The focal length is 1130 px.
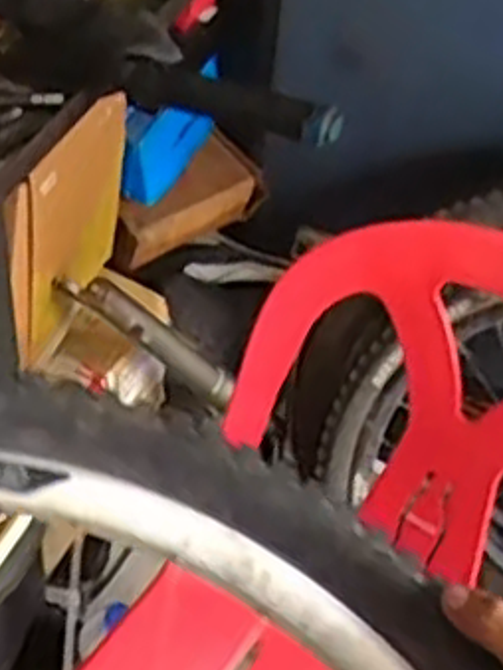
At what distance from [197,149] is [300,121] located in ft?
1.813

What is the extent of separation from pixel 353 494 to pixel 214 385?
0.248m

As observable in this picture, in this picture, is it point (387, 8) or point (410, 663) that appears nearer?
point (410, 663)

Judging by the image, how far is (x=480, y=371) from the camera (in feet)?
4.673

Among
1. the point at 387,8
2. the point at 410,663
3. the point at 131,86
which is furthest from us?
the point at 387,8

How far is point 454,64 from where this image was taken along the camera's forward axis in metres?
1.416

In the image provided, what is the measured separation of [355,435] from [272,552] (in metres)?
0.832

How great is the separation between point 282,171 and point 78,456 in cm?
102.3

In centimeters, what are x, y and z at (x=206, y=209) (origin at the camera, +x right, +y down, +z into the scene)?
(-5.7, -16.0, 142.8)

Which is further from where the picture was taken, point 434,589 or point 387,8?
point 387,8

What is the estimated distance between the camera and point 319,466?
143.8 cm

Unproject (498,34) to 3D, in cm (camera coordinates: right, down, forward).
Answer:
(29.1, -35.7, 135.4)

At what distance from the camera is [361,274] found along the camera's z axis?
987 millimetres

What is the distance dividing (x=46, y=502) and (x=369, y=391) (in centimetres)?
86.7

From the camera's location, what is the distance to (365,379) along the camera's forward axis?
140.4 centimetres

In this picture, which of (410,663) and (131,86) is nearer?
(410,663)

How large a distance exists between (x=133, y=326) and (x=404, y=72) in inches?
21.87

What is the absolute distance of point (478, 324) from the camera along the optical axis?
1329 mm

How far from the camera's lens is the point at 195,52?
146.1 cm

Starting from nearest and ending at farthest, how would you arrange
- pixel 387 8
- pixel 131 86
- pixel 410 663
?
1. pixel 410 663
2. pixel 131 86
3. pixel 387 8

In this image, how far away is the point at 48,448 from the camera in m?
0.575

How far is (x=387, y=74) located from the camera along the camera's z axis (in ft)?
4.903

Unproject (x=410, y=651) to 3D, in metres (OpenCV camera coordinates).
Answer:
(0.079, 0.159, 0.590)
